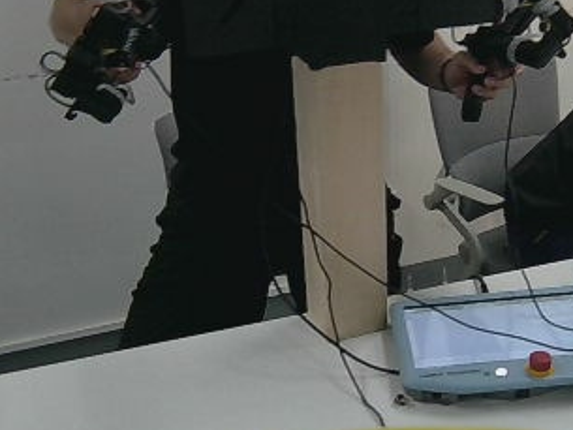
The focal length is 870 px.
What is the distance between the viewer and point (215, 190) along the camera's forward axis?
1453 millimetres

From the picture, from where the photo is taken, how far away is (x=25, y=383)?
120.4cm

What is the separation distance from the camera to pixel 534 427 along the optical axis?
1.022 meters

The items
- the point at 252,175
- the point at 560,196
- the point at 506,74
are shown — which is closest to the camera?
the point at 506,74

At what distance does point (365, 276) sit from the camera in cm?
120.6

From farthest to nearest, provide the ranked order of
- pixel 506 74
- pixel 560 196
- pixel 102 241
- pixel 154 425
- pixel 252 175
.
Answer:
pixel 102 241
pixel 560 196
pixel 252 175
pixel 506 74
pixel 154 425

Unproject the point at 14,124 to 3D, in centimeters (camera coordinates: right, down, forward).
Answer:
(-68.2, -22.7, 228.9)

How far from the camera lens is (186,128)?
4.803 ft

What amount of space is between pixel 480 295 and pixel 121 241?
4.740ft

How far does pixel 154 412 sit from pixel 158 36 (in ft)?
1.540

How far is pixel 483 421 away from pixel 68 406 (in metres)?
0.525

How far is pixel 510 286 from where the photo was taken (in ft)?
4.314

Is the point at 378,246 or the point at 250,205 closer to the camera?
the point at 378,246

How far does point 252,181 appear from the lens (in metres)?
1.447

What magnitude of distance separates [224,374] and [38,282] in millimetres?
1417

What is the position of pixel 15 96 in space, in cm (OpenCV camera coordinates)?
(-67.0, -29.5, 226.4)

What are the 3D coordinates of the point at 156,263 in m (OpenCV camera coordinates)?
(-0.211, 0.080, 1.463)

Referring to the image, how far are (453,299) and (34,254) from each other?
1502 mm

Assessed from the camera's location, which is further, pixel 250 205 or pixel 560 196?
pixel 560 196

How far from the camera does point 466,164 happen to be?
2.135 metres

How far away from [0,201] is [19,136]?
0.185 meters

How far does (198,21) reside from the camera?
3.342ft

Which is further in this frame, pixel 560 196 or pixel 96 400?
pixel 560 196
